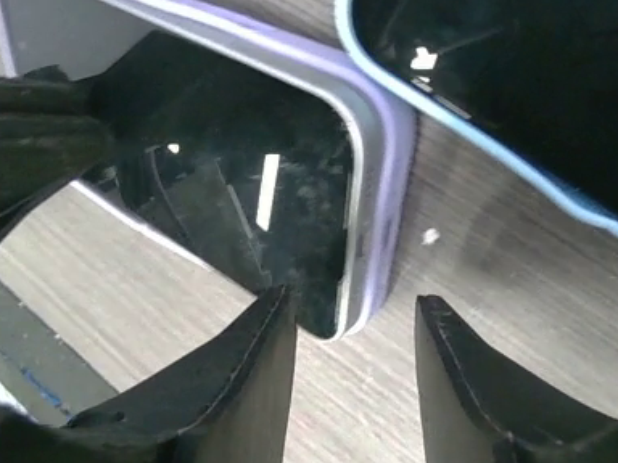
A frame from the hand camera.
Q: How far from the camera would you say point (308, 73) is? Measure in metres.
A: about 0.136 metres
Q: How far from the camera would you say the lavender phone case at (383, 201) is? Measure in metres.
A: about 0.143 metres
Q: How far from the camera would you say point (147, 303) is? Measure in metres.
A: about 0.258 metres
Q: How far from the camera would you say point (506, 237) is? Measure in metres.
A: about 0.139 metres
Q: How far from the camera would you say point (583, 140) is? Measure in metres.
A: about 0.107 metres
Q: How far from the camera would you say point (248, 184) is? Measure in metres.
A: about 0.161 metres
